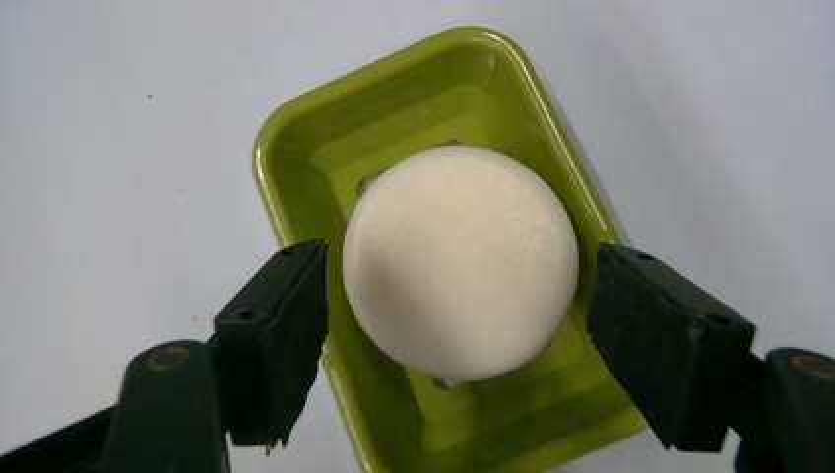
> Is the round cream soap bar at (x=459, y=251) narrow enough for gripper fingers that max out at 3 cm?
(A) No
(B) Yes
(A) No
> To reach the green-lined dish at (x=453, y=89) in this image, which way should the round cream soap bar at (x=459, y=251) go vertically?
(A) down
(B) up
(B) up
